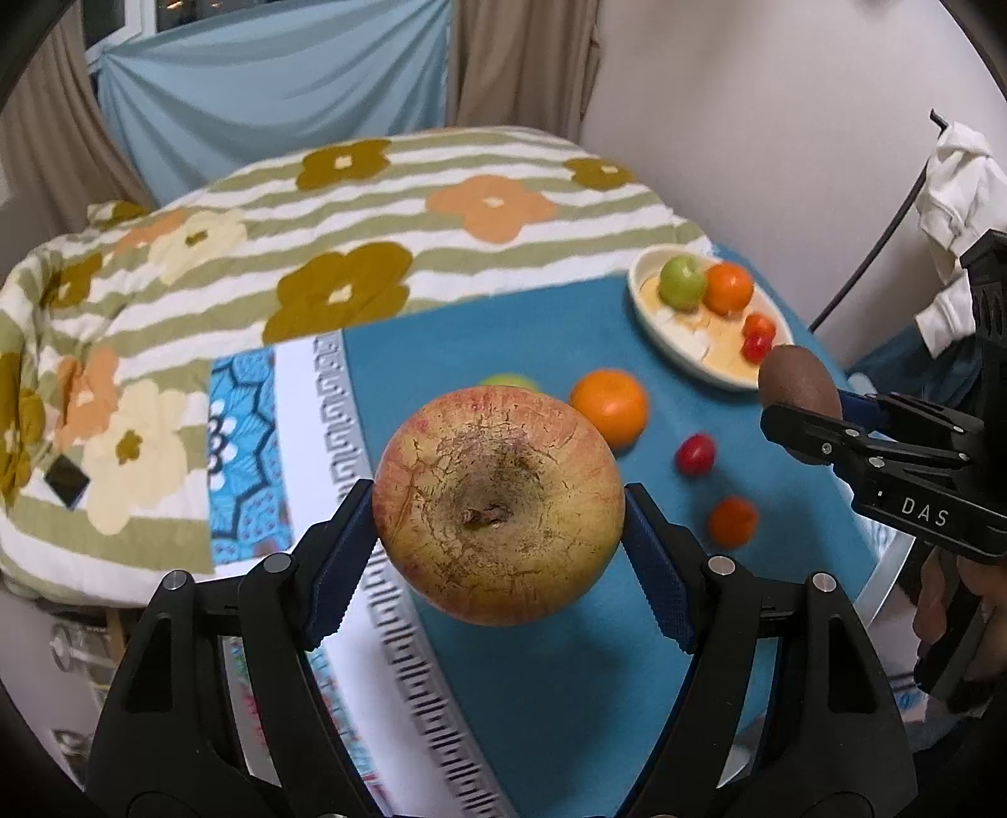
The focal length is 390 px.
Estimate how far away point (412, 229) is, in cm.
71.0
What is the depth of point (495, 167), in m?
0.90
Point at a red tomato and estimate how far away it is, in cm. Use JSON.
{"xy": [693, 458], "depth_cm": 25.2}
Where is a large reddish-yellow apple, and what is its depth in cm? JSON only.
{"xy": [501, 504], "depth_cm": 8.7}
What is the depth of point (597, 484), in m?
0.09
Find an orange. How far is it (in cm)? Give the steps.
Position in the image: (610, 399)
Edges: (587, 375), (641, 432)
Apparent size = sqrt((641 - 587)^2 + (432 - 375)^2) = 79 px
Physical size ≈ 5.4 cm
Distance from the camera = focal length * physical size / apparent size = 390 * 5.4 / 79 = 26.7 cm
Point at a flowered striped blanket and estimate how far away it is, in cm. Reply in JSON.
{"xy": [351, 251], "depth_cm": 65.4}
